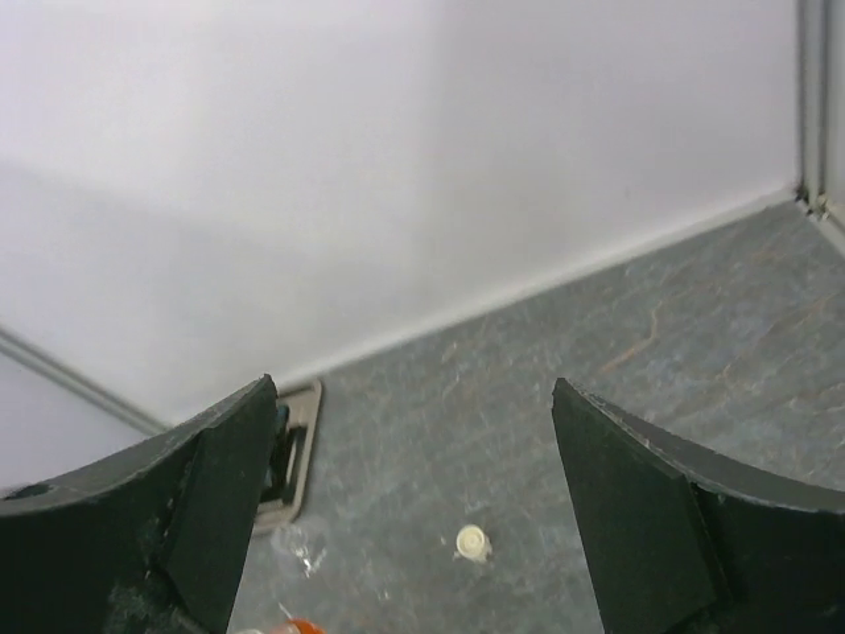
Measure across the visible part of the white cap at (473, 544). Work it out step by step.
Actual size ~ 3.6 cm
Endpoints: (473, 525), (473, 560)
Apparent size = 560 - 525 = 35 px
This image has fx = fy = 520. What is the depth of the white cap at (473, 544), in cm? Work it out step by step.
Depth = focal length * actual size / apparent size = 520 * 3.6 / 35 = 53.5 cm
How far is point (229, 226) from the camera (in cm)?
72.1
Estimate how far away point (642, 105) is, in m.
0.60
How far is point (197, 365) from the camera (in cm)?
93.1
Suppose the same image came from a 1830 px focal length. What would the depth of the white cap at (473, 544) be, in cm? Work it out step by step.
Depth = focal length * actual size / apparent size = 1830 * 3.6 / 35 = 188.2 cm
